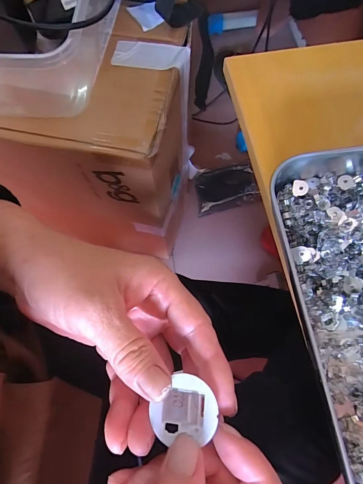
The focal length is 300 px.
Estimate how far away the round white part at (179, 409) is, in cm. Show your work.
Opposite edges: (173, 373), (173, 442)
Actual span ≈ 3.4 cm
Span in the image = 442 - 373 = 69 px
Distance = focal length * actual span / span in the image = 300 * 3.4 / 69 = 14.8 cm
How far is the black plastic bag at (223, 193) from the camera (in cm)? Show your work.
Opposite edges: (196, 195), (255, 179)
Actual span ≈ 16.2 cm
Span in the image = sqrt((255 - 196)^2 + (195 - 179)^2) = 61 px
Distance = focal length * actual span / span in the image = 300 * 16.2 / 61 = 79.7 cm
